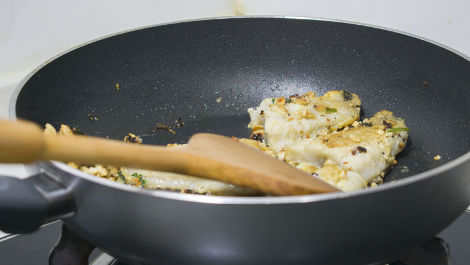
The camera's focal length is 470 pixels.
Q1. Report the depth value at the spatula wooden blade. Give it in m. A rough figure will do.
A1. I'd say 0.23 m.

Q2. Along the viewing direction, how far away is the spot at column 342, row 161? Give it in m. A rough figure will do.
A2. The camera is 0.33 m from the spot at column 342, row 161.

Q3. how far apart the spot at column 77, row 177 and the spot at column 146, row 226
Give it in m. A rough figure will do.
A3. Roughly 0.04 m.

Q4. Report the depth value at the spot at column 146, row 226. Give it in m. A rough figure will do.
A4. That's 0.22 m.

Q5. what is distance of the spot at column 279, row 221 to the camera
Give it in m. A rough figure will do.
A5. Depth: 0.21 m.

